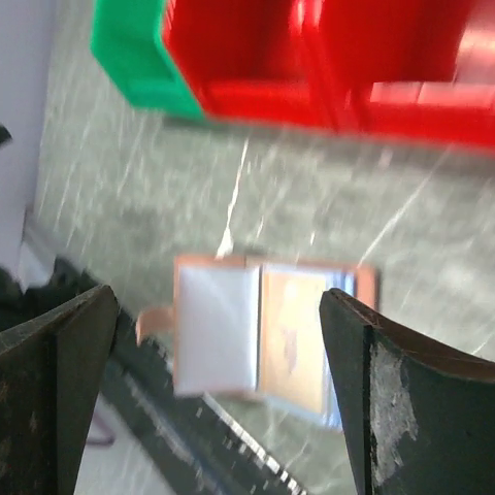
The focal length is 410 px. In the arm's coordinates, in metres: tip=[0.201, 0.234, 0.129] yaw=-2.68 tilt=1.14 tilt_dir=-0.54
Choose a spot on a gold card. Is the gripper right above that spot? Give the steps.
Gold card: at (291, 330)
Going straight down, the gripper lands at: (393, 274)
Offset right in the picture ≈ -0.063 m
Offset up in the picture ≈ -0.040 m
Picture right, in the arm's axes = (cos(yaw), sin(yaw)) = (cos(-2.68), sin(-2.68)) = (-0.895, -0.445)
Picture up, in the arm's axes = (-sin(yaw), cos(yaw)) = (0.445, -0.895)
Move = offset right · picture right + offset up · picture up = -0.063 · (-0.895, -0.445) + (-0.040) · (0.445, -0.895) = (0.039, 0.064) m
New position = tip + move = (0.201, 0.234) + (0.039, 0.064) = (0.240, 0.298) m
Distance to move = √(0.039² + 0.064²) = 0.075 m
Lined up (within 0.02 m)? 0.075 ≥ 0.02, so no
